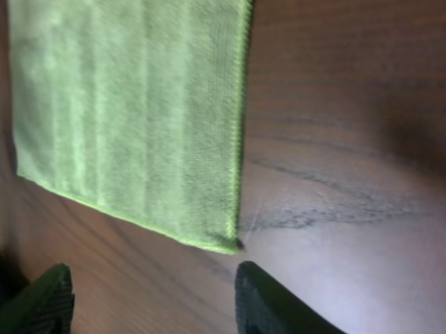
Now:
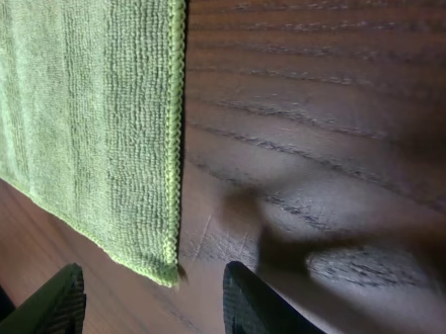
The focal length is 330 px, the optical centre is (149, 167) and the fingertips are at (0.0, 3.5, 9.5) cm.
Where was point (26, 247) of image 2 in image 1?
[82, 258]
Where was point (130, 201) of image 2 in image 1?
[200, 191]
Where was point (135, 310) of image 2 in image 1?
[195, 287]
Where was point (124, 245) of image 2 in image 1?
[194, 226]
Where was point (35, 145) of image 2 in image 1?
[108, 162]
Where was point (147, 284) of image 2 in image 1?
[207, 262]
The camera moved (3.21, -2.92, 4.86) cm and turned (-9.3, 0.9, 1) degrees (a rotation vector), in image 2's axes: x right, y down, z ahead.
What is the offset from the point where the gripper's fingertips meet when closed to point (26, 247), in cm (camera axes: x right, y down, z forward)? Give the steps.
Same point in image 1: (82, 258)
Lens distortion: small
With the camera's turn undone = (82, 258) rotated by (9.3, -0.9, -1) degrees = (80, 204)
Shift in x = 80 - 26 = 54 px
Pixels from centre = 80 - 149 = -69 px
Depth = (focal length * move right - pixels from centre * move ahead) / shift = (330 * 3.21 - (-69) * 4.86) / 54 = (1059.3 - (-335.34)) / 54 = 1394.64 / 54 = 25.8 cm
Right of the camera = (x - centre x) * depth / focal length = (26 - 149) * 25.8 / 330 = -9.6 cm
Down from the camera = (y - centre y) * depth / focal length = (247 - 167) * 25.8 / 330 = 6.3 cm
From the fingertips = (right, down, depth) - fingertips = (-9.6, 6.3, 25.8) - (0.0, 3.5, 9.5) = (-9.6, 2.8, 16.3) cm
Is that point where the fingertips would close? no
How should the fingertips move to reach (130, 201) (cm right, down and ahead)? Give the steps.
Same point in image 1: (200, 191)
Lens distortion: small
With the camera's turn undone = (200, 191) rotated by (9.3, -0.9, -1) degrees = (195, 136)
Shift in x = 195 - 130 = 65 px
Pixels from centre = 195 - 149 = 46 px
Depth = (focal length * move right - pixels from centre * move ahead) / shift = (330 * 3.21 - 46 * 4.86) / 65 = (1059.3 - 223.56) / 65 = 835.74 / 65 = 12.9 cm
Right of the camera = (x - centre x) * depth / focal length = (130 - 149) * 12.9 / 330 = -0.7 cm
Down from the camera = (y - centre y) * depth / focal length = (201 - 167) * 12.9 / 330 = 1.3 cm
From the fingertips = (right, down, depth) - fingertips = (-0.7, 1.3, 12.9) - (0.0, 3.5, 9.5) = (-0.7, -2.2, 3.4) cm
Is that point where the fingertips would close? no
